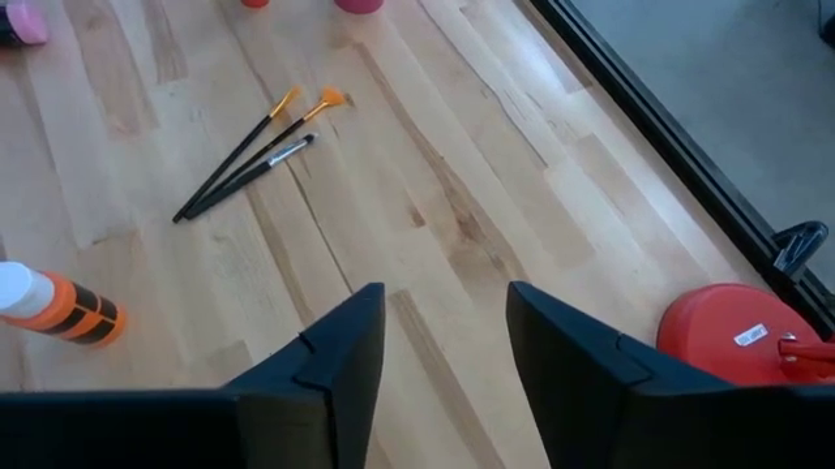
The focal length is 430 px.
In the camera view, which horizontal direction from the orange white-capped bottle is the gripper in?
right
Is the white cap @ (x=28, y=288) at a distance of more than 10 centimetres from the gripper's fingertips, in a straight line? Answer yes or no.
yes
